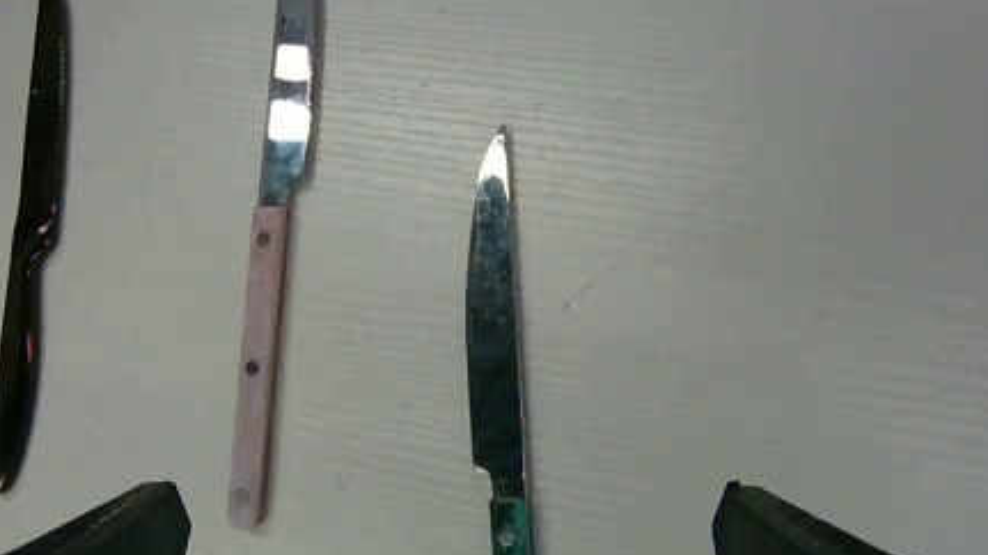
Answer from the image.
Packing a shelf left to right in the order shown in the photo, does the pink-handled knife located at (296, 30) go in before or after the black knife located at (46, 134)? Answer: after
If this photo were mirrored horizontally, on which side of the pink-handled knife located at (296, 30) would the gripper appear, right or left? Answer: left
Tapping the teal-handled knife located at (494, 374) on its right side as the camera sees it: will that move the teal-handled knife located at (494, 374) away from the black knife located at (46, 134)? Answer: no
